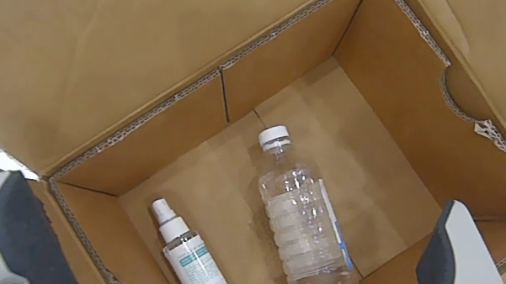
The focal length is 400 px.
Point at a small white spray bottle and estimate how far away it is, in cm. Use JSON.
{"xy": [194, 263], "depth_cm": 39.0}
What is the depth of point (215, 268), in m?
0.399
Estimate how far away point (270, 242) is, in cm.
43.0
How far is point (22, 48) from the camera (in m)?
0.215
